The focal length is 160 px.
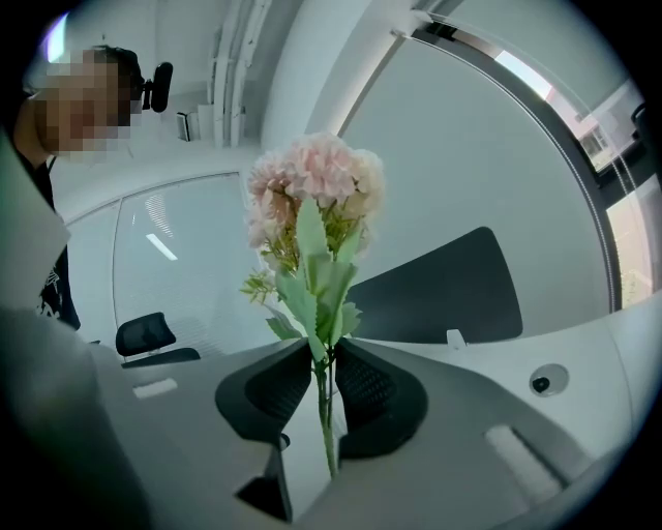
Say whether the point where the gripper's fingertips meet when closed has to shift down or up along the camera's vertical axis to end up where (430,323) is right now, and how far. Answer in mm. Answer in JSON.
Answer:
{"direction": "down", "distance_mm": 106}

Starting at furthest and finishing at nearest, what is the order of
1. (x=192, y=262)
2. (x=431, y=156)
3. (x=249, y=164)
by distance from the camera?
1. (x=249, y=164)
2. (x=192, y=262)
3. (x=431, y=156)

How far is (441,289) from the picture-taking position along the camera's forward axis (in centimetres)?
30.9

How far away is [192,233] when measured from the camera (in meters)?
0.918

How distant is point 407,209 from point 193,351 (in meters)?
1.067

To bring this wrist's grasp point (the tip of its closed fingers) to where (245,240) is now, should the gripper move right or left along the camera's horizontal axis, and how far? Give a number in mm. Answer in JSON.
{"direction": "left", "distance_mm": 624}

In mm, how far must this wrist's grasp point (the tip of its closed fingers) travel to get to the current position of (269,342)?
1017

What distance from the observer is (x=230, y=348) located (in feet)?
2.654

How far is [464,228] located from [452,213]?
5.5 centimetres

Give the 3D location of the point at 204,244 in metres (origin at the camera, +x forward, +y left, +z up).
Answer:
(0.935, 0.893, 0.127)

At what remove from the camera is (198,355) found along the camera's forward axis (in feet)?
1.706

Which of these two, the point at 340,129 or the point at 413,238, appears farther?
the point at 340,129

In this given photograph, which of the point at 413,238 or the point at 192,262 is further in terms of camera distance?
the point at 192,262

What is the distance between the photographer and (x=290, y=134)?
76.1 centimetres

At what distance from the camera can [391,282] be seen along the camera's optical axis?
0.436 m

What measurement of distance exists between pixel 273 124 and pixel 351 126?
0.809 metres

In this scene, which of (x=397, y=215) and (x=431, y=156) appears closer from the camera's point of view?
(x=431, y=156)

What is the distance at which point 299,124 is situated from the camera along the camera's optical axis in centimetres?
65.5

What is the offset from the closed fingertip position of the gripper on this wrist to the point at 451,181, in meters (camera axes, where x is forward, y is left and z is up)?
(0.242, -0.351, 0.282)

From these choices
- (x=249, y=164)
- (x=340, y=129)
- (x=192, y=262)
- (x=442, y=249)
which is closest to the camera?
(x=442, y=249)

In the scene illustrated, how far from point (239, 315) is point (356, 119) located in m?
1.246

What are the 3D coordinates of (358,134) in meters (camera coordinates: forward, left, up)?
(0.558, -0.123, 0.555)

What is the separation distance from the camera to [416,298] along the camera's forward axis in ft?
1.233

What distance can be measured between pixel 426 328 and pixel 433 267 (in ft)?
0.590

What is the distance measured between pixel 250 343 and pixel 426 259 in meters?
1.048

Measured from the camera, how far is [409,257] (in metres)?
0.538

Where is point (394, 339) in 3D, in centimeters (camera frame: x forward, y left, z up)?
(49.3, -22.6, -26.7)
